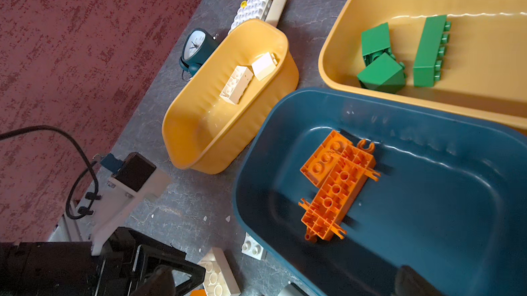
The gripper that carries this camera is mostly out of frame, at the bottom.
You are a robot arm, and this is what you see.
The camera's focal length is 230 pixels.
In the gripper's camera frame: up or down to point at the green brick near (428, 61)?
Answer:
up
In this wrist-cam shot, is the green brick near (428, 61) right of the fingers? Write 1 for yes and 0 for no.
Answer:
1
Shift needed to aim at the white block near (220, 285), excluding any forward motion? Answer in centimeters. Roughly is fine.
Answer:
left 7, down 17
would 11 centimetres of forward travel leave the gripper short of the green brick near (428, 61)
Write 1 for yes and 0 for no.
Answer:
1
